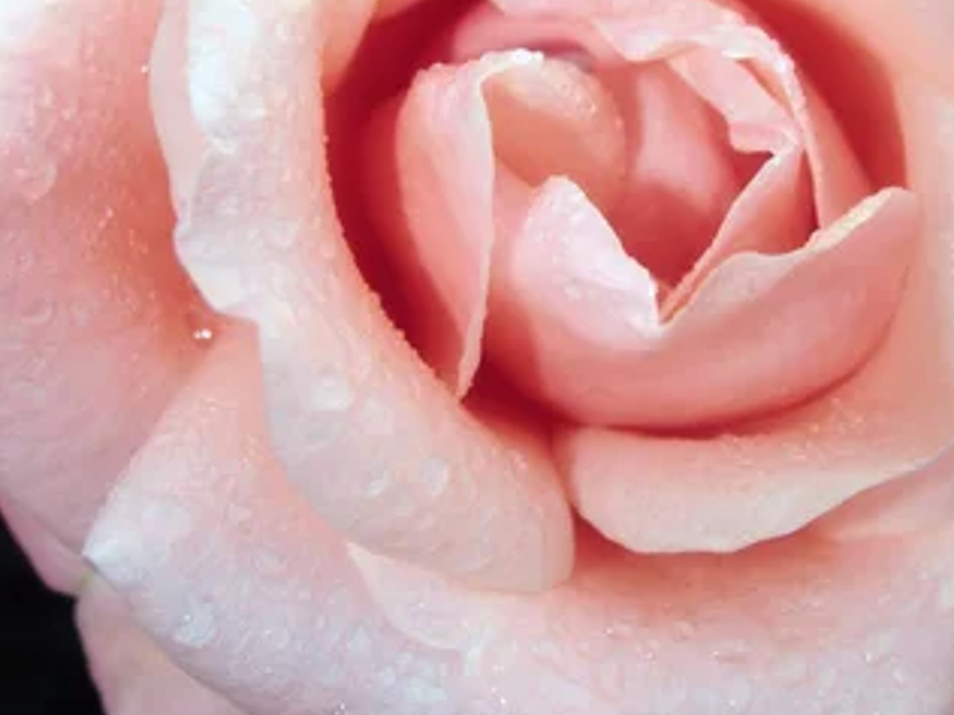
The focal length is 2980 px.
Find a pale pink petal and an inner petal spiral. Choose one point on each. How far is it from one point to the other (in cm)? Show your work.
Pale pink petal: at (578, 662), depth ≈ 20.4 cm
Inner petal spiral: at (626, 197), depth ≈ 21.7 cm
Offset across the image ≈ 3.2 cm
Depth offset = 21.7 - 20.4 = 1.3 cm
Total distance = sqrt(offset across the image^2 + depth offset^2) = sqrt(3.2^2 + 1.3^2) = 3.5 cm
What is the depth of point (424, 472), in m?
0.19
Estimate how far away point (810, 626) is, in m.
0.21
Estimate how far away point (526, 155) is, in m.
0.21
